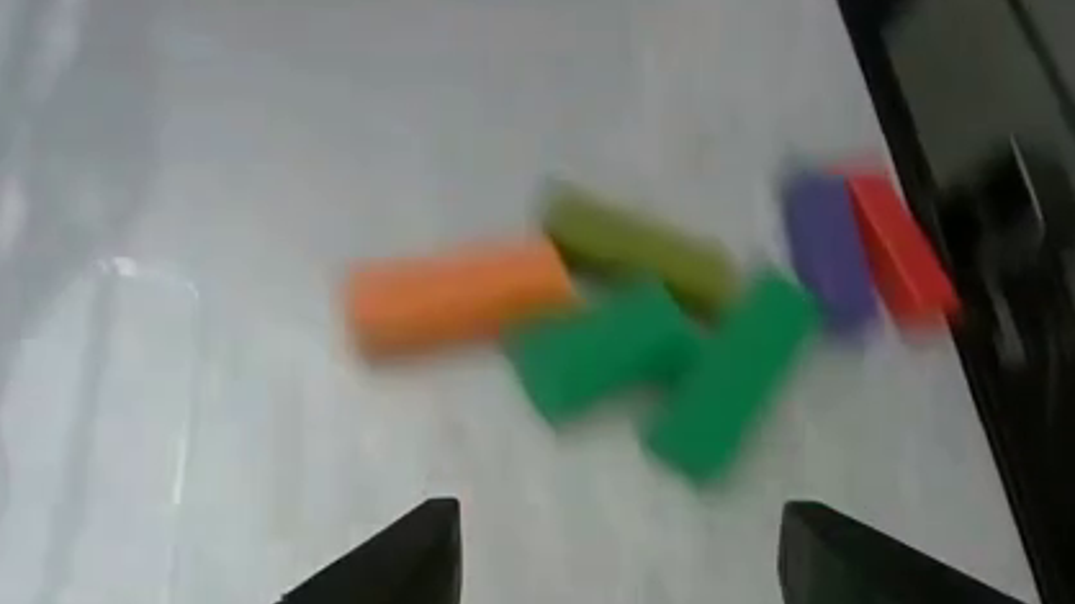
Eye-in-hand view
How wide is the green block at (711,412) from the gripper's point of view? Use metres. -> roughly 0.028 m
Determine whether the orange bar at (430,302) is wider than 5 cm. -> no
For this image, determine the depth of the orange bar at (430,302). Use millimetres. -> roughly 257 mm
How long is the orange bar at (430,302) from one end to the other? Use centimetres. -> roughly 7.3 cm
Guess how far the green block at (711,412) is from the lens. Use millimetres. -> roughly 273 mm
